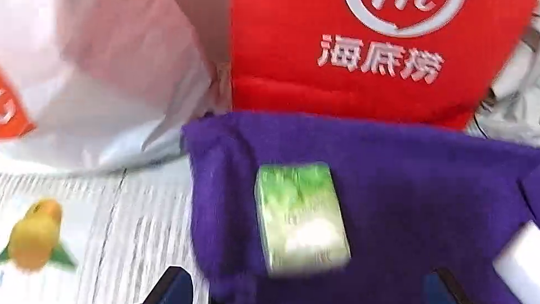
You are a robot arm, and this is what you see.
Q: If the image were displayed upside down on a monitor, which of the white sponge or the green tissue pack would a viewer see further up the screen?
A: the white sponge
Q: Trimming a strip off just one side edge, which side, left or right, would you crop to cut out the green tissue pack but keep the white sponge?
A: left
Q: Which side of the white sponge, left or right, should a spoon go if it must sit between the white sponge and the green tissue pack in the picture?
A: left
Q: If someone blew on the purple towel at x=426, y=197 from the side facing the middle of the photo, which way would it drift in the image, right or left?
A: right
